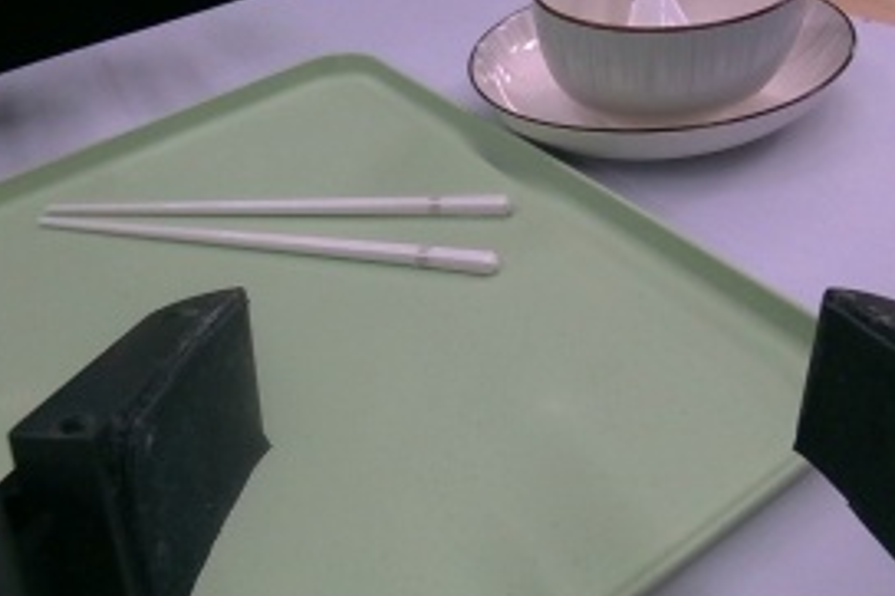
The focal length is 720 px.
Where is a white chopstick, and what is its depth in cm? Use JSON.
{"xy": [465, 261], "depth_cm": 28.2}
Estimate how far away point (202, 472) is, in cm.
8.7
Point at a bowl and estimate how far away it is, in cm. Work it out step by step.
Pixel: (686, 67)
Opposite edges: (541, 37), (794, 37)
Size in the image = 794 - 541 = 253 px
Physical size ≈ 9.9 cm
Distance from the camera = focal length · physical size / size in the image = 720 · 9.9 / 253 = 28.2 cm
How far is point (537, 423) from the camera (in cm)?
22.6
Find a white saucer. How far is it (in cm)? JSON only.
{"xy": [511, 77], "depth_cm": 37.0}
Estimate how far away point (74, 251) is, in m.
0.338
